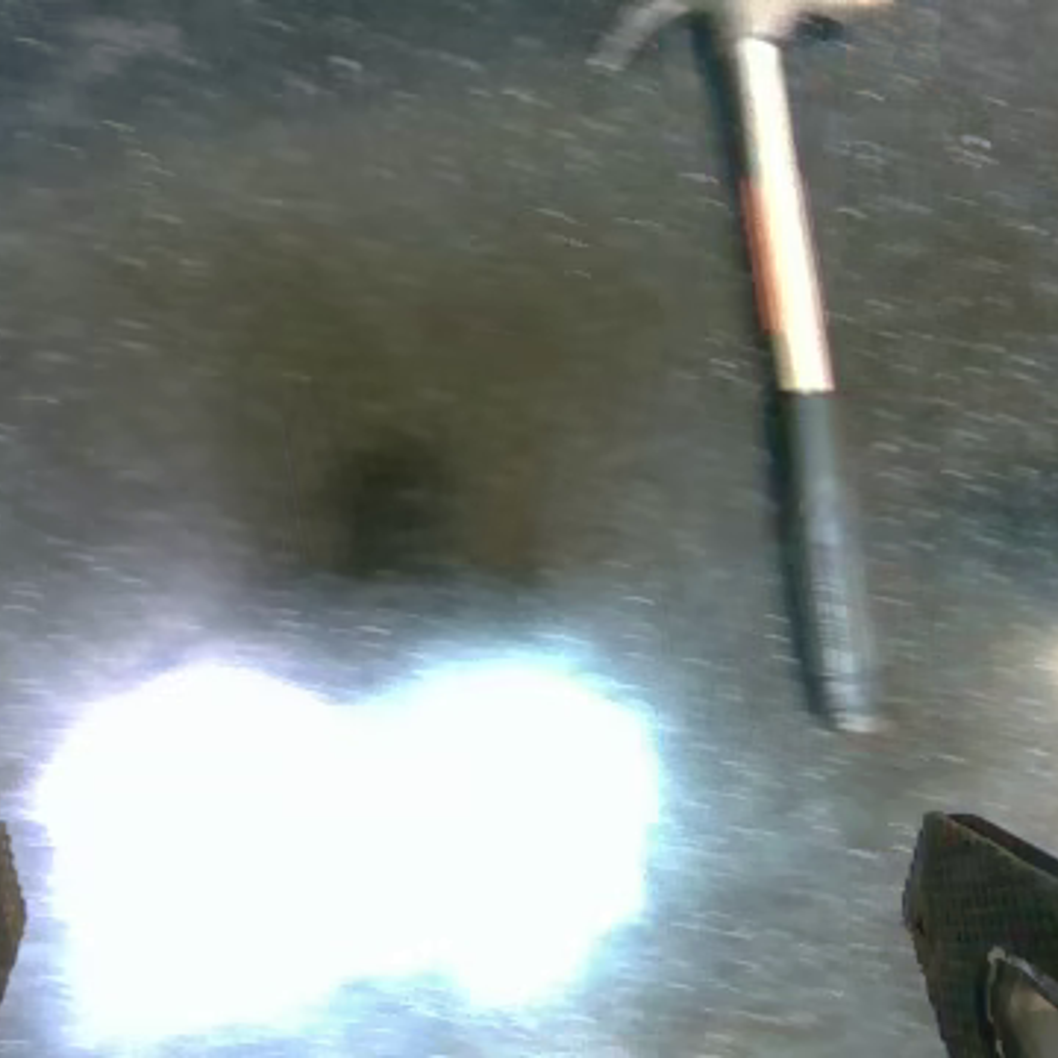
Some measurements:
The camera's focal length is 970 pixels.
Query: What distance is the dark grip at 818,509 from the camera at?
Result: 22.4 centimeters
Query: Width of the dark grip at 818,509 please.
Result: 1.7 centimeters
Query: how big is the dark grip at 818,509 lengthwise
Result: 7.9 centimeters
